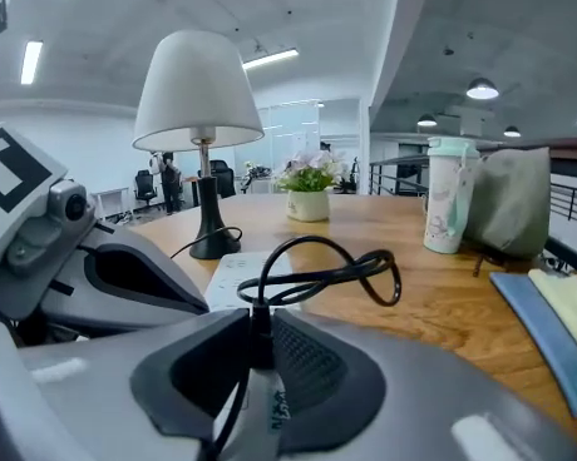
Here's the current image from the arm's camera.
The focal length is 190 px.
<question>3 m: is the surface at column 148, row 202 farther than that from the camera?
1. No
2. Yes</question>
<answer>2</answer>
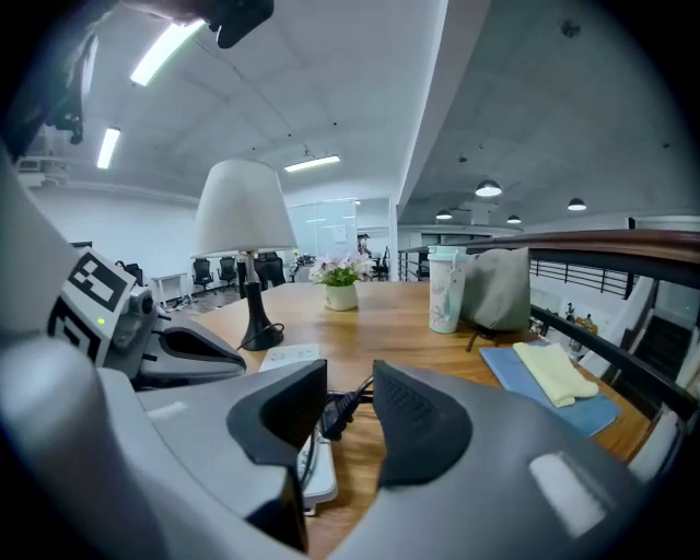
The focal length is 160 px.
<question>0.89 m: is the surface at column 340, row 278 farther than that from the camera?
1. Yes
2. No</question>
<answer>2</answer>
